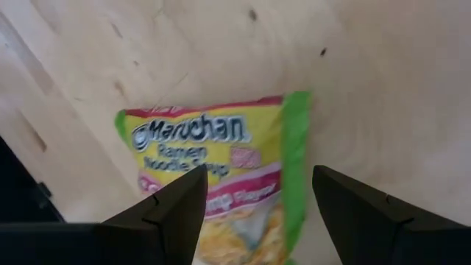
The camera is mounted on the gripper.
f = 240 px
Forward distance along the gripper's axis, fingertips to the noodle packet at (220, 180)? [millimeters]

Approximately 23 mm.

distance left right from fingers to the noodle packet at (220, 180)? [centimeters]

Around 2.0 cm to the left.

